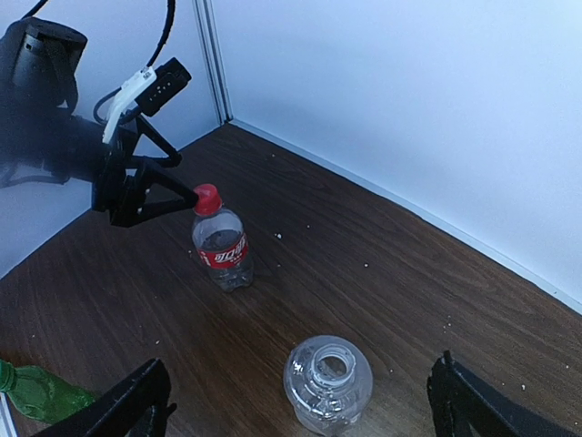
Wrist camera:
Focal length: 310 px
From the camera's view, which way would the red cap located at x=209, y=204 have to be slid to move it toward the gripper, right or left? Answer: right
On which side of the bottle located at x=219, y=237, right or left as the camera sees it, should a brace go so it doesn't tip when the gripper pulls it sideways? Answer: right
